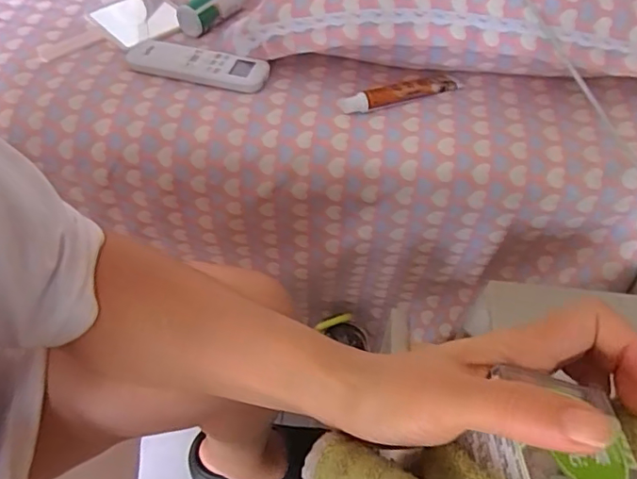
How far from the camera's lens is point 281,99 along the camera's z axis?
504 millimetres

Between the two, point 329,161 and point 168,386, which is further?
point 329,161

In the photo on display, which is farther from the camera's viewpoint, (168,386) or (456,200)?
(456,200)

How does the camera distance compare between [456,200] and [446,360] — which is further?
[456,200]

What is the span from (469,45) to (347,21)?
11.0 centimetres

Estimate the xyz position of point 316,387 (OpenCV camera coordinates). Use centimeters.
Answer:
(-0.1, 6.7, 24.2)

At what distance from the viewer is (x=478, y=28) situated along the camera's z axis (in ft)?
1.516

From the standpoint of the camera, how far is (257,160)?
18.76 inches

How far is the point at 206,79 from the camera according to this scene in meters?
0.512

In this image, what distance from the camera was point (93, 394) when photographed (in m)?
0.370

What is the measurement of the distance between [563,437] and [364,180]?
0.323 m

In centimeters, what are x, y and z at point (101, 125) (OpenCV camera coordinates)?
(-20.0, -10.5, 49.2)

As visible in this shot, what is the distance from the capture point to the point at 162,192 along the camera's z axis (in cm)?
50.3

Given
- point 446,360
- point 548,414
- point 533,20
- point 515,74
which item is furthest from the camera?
point 515,74

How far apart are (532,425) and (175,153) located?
39.2cm

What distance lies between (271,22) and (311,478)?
0.405 meters

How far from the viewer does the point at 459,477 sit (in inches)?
8.00

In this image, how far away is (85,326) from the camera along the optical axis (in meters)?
0.299

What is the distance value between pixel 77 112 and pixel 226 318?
0.321 metres

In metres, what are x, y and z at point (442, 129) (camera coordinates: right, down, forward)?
(0.111, -0.098, 0.477)

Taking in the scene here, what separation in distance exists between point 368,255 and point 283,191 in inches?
4.66

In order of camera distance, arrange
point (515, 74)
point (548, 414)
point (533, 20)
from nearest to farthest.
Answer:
point (548, 414)
point (533, 20)
point (515, 74)

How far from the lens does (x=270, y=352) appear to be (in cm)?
26.1
